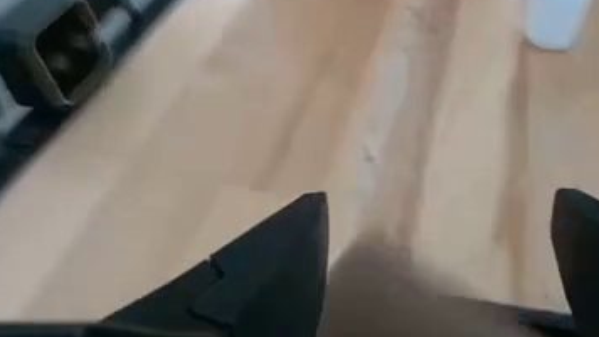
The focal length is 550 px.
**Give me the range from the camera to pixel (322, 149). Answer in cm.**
27.6

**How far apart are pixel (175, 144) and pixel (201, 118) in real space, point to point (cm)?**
2.0

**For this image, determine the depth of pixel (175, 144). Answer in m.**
0.286

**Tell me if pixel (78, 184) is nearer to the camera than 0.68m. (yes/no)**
Yes

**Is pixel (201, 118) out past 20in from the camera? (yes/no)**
No

